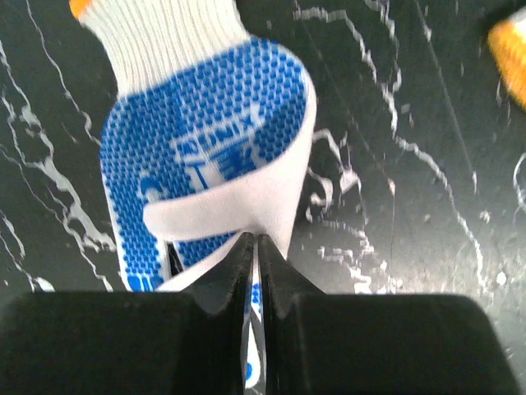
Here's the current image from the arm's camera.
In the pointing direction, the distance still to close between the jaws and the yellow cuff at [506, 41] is 37 mm.
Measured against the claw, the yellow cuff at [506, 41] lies right.
